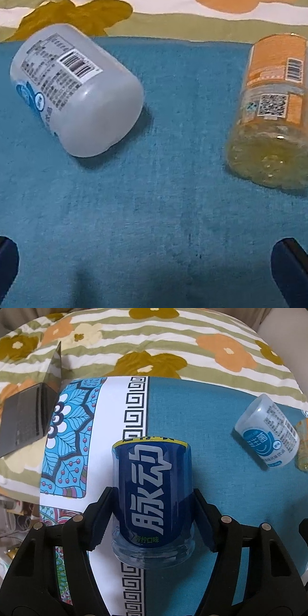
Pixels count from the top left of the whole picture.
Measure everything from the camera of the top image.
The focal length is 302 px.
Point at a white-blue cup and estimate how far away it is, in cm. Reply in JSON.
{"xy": [76, 98], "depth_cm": 14.9}
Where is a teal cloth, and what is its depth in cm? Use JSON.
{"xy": [166, 213], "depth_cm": 17.8}
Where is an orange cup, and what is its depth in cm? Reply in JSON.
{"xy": [281, 123], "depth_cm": 13.4}
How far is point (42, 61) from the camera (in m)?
0.162
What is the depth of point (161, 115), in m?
0.206
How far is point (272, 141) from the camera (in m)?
0.138
